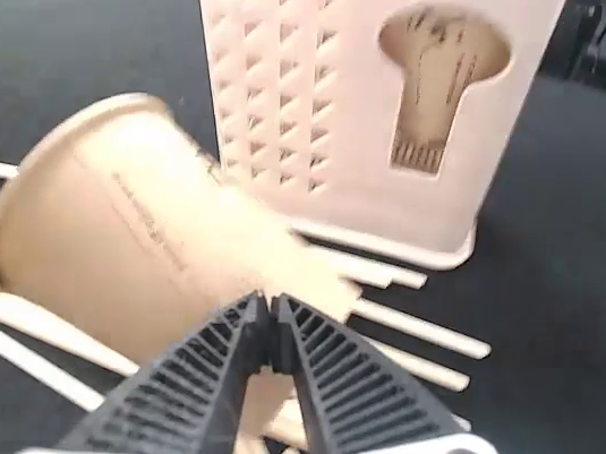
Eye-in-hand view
The z-distance from the camera to point x=377, y=80 is 218 mm.
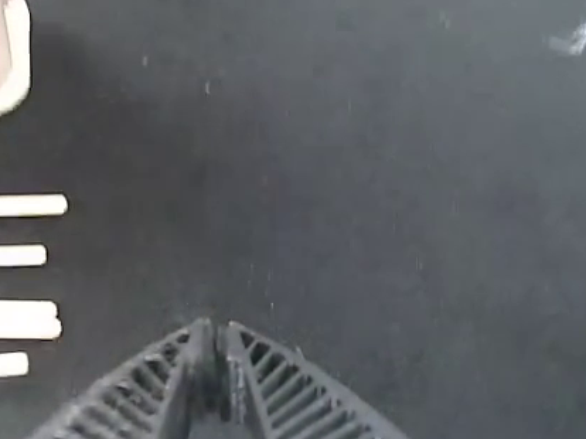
The z-distance from the camera to point x=353, y=310 is 201 mm.
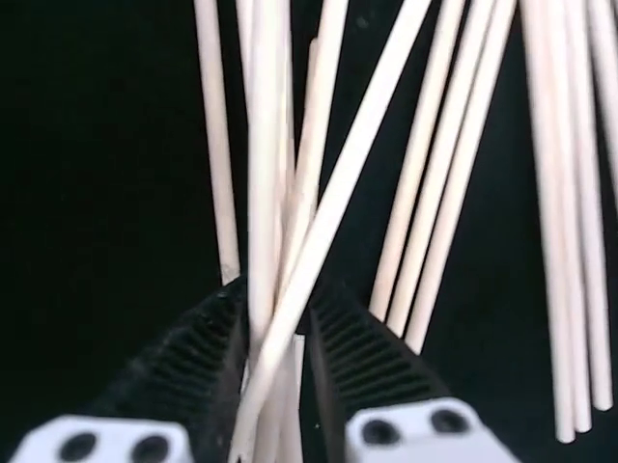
The z-distance from the camera to point x=138, y=307 is 139 mm.
